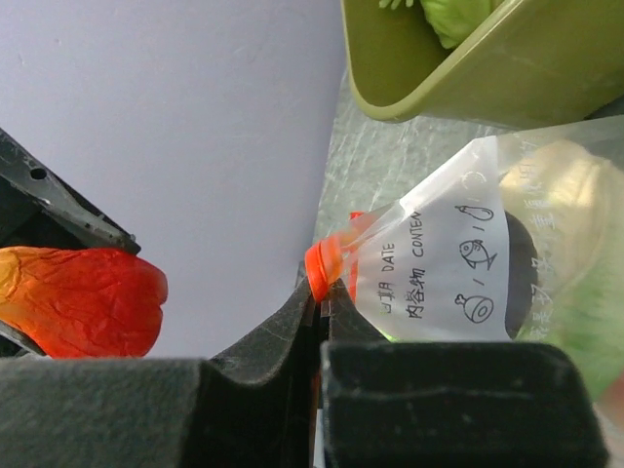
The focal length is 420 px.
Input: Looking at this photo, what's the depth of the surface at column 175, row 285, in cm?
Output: Measured from the camera, the surface at column 175, row 285 is 72.6 centimetres away.
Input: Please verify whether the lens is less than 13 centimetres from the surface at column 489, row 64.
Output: no
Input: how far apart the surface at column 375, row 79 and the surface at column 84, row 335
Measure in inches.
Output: A string stretched from the surface at column 375, row 79 to the surface at column 84, row 335 would measure 9.9 inches.
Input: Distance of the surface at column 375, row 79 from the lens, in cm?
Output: Along the camera's viewing axis, the surface at column 375, row 79 is 31.6 centimetres out.
